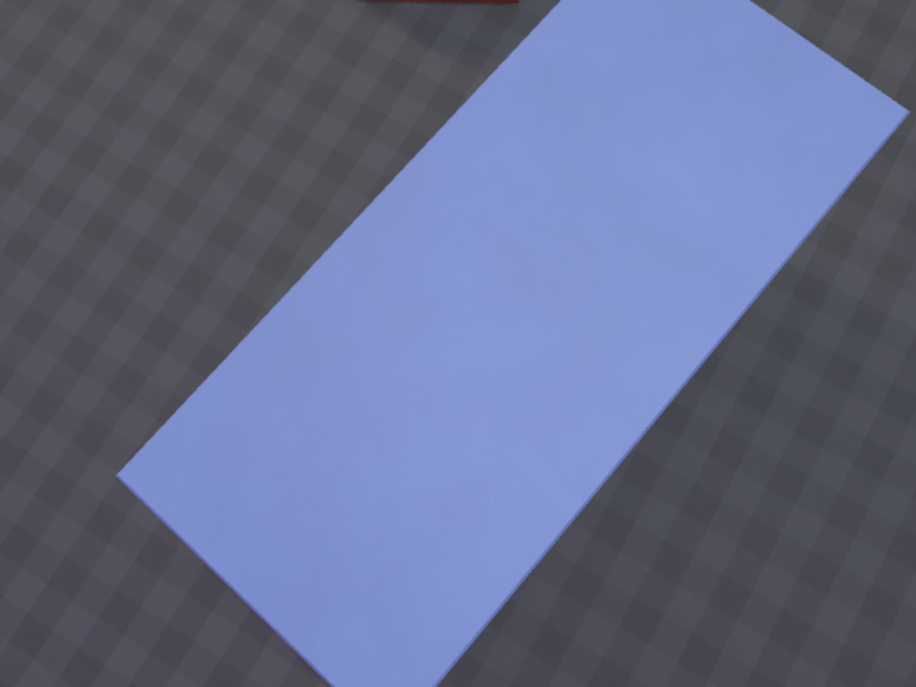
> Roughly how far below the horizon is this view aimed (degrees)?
78
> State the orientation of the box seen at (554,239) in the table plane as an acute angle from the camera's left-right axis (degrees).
49
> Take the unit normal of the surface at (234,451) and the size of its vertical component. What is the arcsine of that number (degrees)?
90
